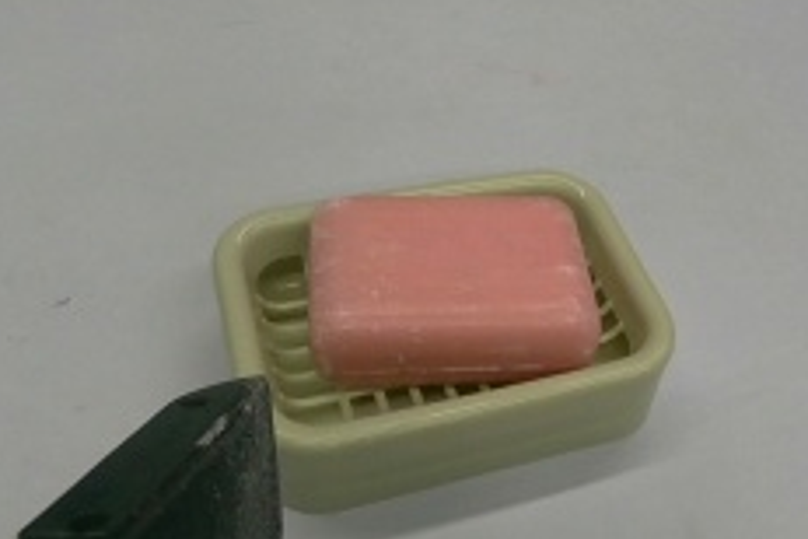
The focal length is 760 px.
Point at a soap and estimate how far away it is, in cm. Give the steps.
Location: (445, 285)
Edge pixels: (309, 292), (592, 292)
Span in pixels = 592 − 309 = 283 px
Real span ≈ 7.5 cm
Distance from the camera = focal length × real span / span in pixels = 760 × 7.5 / 283 = 20.1 cm
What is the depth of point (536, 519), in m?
0.216
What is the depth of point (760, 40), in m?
0.368
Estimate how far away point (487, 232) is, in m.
0.212
